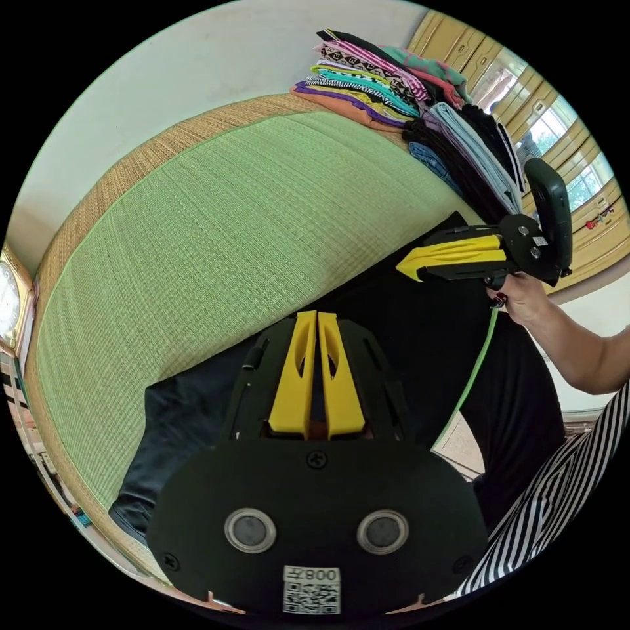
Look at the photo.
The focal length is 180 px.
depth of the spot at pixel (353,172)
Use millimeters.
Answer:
About 294 millimeters.
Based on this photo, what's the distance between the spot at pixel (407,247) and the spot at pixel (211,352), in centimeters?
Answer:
About 31.8 centimeters.
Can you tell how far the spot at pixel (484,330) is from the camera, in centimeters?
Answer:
About 25.5 centimeters.
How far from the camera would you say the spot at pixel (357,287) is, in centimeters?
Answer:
About 23.4 centimeters.
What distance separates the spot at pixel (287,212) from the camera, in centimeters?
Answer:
About 24.7 centimeters.
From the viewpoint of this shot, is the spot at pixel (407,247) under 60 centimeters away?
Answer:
Yes.
